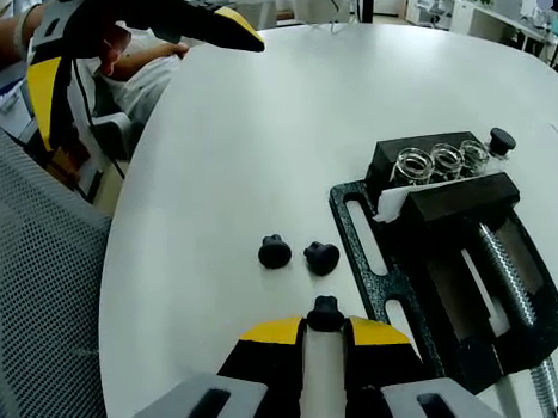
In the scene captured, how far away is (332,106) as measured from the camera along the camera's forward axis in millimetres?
241

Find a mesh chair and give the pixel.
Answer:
[8, 290]

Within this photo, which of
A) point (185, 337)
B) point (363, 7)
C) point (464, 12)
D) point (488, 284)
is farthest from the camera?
point (464, 12)

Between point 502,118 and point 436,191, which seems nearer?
point 436,191

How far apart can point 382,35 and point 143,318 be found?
58.8 centimetres

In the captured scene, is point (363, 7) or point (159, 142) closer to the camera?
point (159, 142)

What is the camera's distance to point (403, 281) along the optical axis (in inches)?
4.93

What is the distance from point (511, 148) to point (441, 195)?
6.1cm

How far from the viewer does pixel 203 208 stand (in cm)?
18.3

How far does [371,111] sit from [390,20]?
171.71 inches

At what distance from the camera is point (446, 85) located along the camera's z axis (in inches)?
10.15

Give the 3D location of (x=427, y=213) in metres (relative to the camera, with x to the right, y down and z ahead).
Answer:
(0.070, 0.003, 0.105)

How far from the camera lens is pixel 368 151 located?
0.196 metres

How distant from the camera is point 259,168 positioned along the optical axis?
0.199 meters

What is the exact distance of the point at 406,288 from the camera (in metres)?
0.122

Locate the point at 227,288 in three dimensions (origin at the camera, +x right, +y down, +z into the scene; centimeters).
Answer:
(-3.2, 4.7, 14.5)

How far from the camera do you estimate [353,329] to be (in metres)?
0.097

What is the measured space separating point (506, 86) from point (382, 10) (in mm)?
4575
